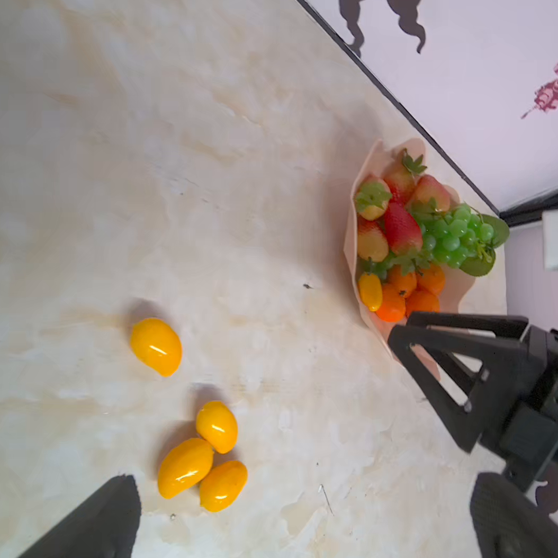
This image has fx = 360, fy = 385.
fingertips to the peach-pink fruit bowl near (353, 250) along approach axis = 253 mm
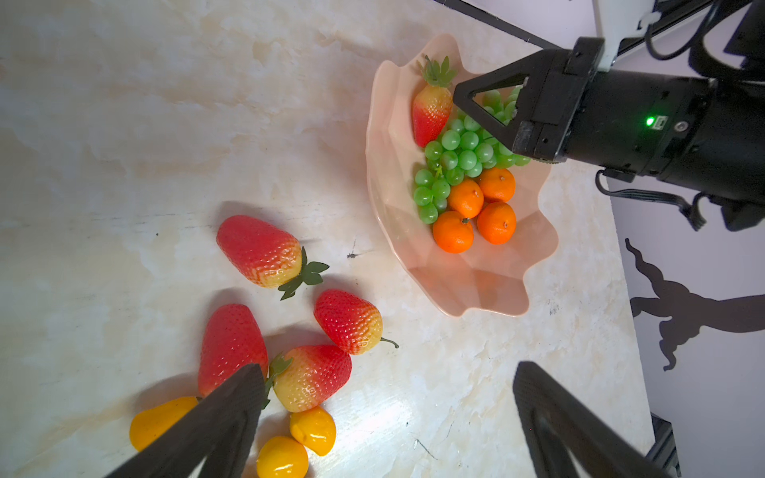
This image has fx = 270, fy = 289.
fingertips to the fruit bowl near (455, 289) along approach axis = 133 mm
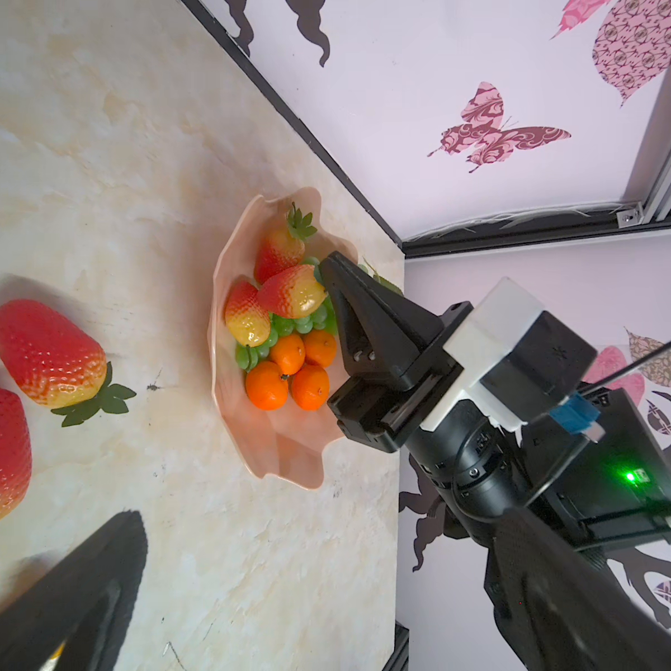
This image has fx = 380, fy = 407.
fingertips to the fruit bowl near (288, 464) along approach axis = 180 mm
